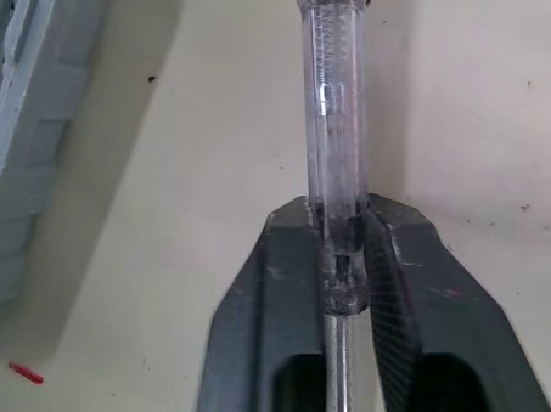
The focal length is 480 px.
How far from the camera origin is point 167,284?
122 millimetres

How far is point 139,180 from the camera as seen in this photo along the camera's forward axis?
0.120 meters

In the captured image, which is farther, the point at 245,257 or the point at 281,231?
the point at 245,257

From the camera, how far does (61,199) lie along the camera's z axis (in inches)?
4.97

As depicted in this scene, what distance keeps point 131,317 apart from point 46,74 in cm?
6.3

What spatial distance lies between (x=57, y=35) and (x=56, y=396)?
98 millimetres

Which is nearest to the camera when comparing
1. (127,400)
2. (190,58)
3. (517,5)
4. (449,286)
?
(449,286)

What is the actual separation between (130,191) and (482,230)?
83mm

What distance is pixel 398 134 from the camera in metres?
0.100

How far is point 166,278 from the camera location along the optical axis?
12.2 cm

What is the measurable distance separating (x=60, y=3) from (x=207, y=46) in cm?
3.2

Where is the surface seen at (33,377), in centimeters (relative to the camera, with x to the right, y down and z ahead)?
(-6.8, 4.8, 14.0)

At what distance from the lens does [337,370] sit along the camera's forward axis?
102mm

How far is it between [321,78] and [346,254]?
0.036 m

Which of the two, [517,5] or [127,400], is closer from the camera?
[517,5]

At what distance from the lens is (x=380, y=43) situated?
98 mm

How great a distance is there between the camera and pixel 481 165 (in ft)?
0.315

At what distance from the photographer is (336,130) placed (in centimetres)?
9.4

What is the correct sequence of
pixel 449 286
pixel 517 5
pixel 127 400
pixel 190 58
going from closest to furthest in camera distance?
pixel 449 286 < pixel 517 5 < pixel 190 58 < pixel 127 400

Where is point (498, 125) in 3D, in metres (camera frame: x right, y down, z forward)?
(0.045, -0.016, 0.094)

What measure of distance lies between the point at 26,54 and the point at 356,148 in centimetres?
7.2

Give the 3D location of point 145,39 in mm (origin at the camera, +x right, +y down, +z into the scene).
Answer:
(-31, -40, 113)
